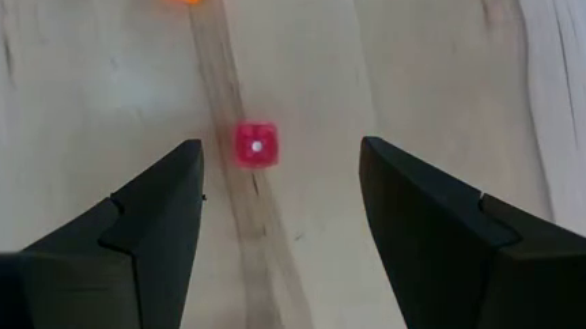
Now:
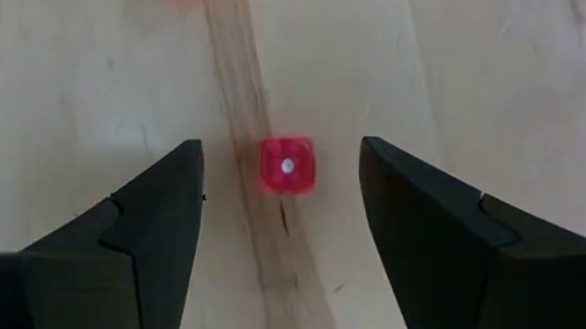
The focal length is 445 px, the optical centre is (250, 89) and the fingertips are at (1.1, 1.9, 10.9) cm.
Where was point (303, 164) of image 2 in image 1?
[270, 144]
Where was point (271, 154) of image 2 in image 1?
[244, 136]
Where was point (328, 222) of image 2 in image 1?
[290, 185]
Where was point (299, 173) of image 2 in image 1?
[267, 151]
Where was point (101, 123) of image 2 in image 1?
[108, 111]
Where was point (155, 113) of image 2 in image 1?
[152, 102]
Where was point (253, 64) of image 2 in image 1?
[229, 62]
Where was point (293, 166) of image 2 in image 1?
[261, 146]
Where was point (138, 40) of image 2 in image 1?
[136, 44]
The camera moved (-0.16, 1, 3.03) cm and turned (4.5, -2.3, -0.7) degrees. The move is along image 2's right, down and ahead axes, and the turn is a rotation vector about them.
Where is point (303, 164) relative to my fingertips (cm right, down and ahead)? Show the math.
Same point in image 1: (270, 144)
Lens distortion: small
Without the rotation = (270, 144) rotated by (-4.5, 2.3, 0.7) degrees = (287, 180)
Shift in x = 287 - 303 = -16 px
Pixels from centre = 287 - 250 = 37 px
Depth = (focal length * move right - pixels from centre * move ahead) / shift = (445 * (-0.16) - 37 * 3.03) / (-16) = (-71.2 - 112.11) / (-16) = -183.31 / (-16) = 11.5 cm
Right of the camera = (x - centre x) * depth / focal length = (303 - 250) * 11.5 / 445 = 1.4 cm
Down from the camera = (y - centre y) * depth / focal length = (164 - 89) * 11.5 / 445 = 1.9 cm
Offset = (right, down, depth) - fingertips = (1.4, 1.9, 11.5) - (1.1, 1.9, 10.9) = (0.3, 0.0, 0.6) cm
Would the fingertips close on that exact spot? yes
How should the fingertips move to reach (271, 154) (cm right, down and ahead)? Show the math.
Same point in image 1: (244, 136)
Lens distortion: small
Without the rotation = (244, 136) rotated by (-4.5, 2.3, 0.7) degrees = (261, 172)
Shift in y = 172 - 154 = 18 px
Pixels from centre = 172 - 89 = 83 px
Depth = (focal length * move down - pixels from centre * move ahead) / shift = (445 * 1 - 83 * 3.03) / 18 = (445 - 251.49) / 18 = 193.51 / 18 = 10.8 cm
Right of the camera = (x - centre x) * depth / focal length = (271 - 250) * 10.8 / 445 = 0.5 cm
Down from the camera = (y - centre y) * depth / focal length = (154 - 89) * 10.8 / 445 = 1.6 cm
Offset = (right, down, depth) - fingertips = (0.5, 1.6, 10.8) - (1.1, 1.9, 10.9) = (-0.6, -0.3, -0.1) cm
Would the fingertips close on that exact spot? yes
